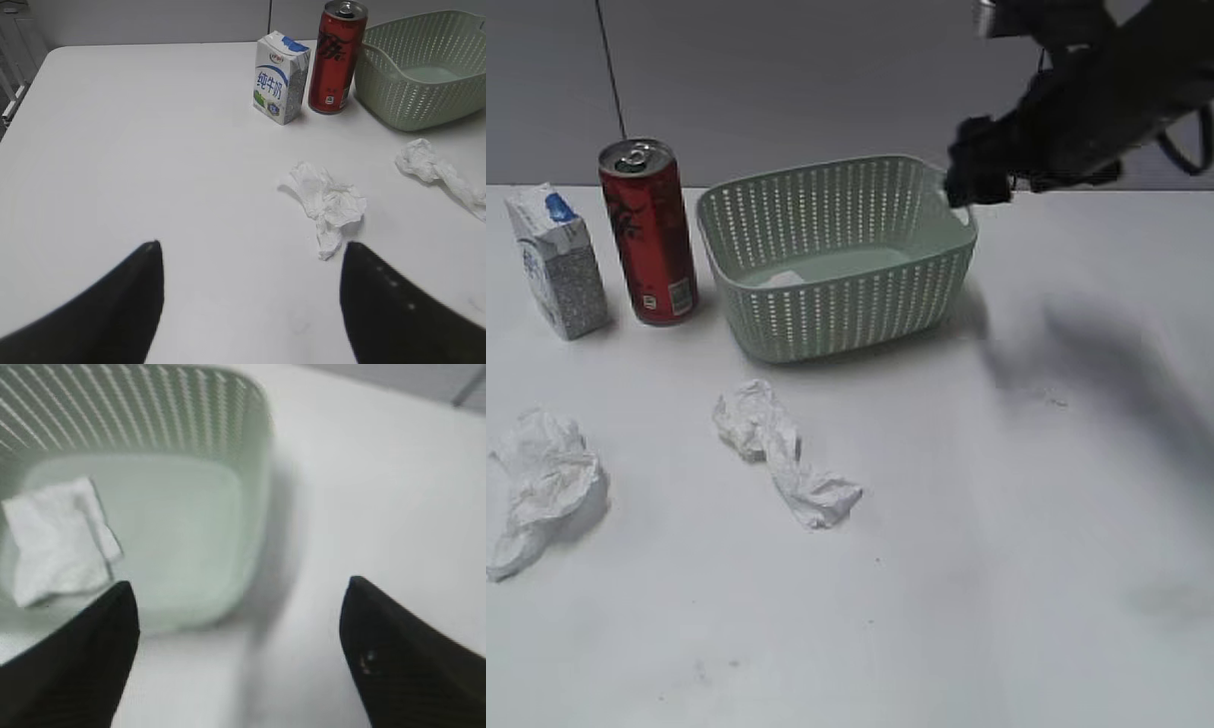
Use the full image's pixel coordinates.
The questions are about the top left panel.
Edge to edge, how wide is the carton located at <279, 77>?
It measures about 7.1 centimetres.
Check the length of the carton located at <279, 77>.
I'd guess 11.5 centimetres.
